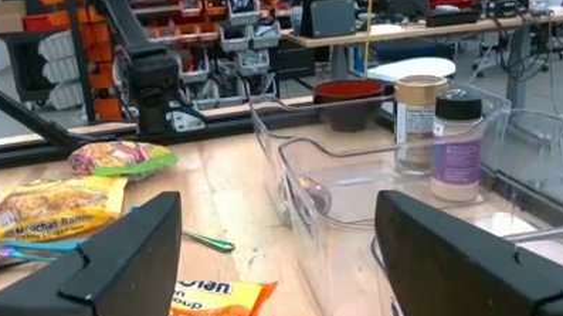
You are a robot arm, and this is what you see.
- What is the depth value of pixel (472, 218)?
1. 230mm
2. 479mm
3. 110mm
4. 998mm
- 2
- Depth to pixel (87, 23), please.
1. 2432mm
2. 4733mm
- 1
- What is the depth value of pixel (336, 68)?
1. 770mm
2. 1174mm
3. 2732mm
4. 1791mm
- 3
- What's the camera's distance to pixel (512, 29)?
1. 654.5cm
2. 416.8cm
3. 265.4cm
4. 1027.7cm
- 3
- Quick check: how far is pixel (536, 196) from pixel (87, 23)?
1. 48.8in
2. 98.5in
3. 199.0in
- 2
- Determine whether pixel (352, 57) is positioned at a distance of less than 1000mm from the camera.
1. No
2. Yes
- 1
